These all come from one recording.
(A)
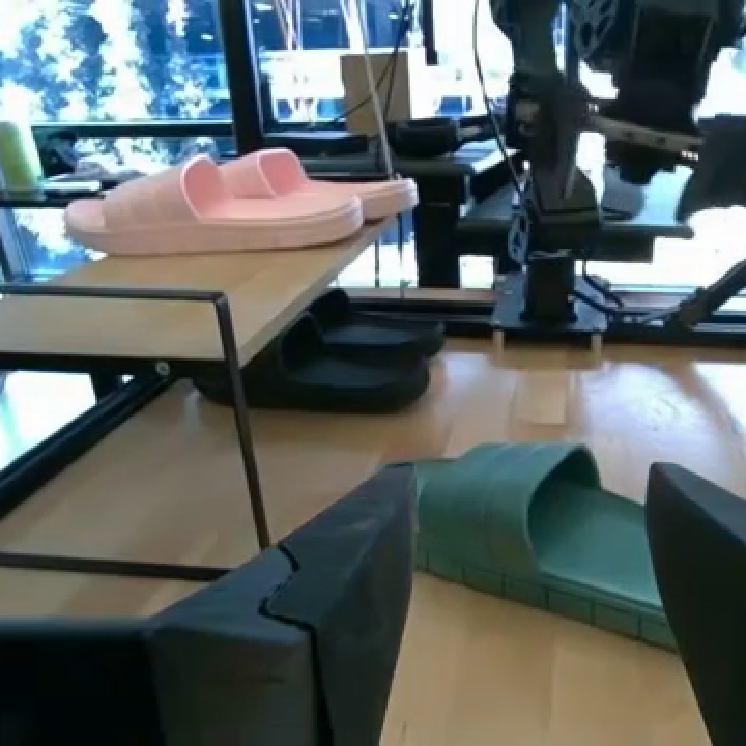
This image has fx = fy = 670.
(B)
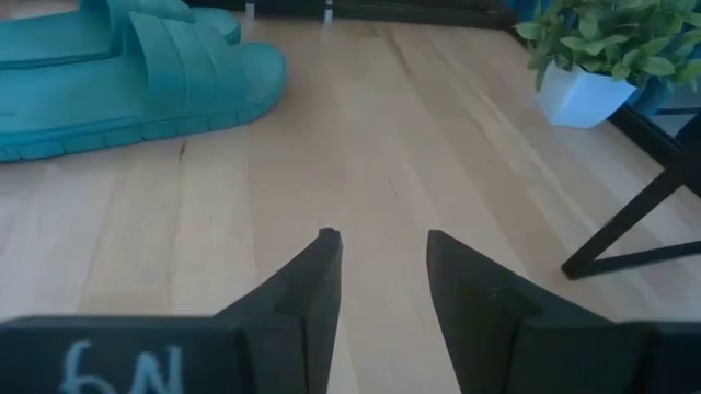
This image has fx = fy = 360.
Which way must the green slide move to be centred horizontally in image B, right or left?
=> right
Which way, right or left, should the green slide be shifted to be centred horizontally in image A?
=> left
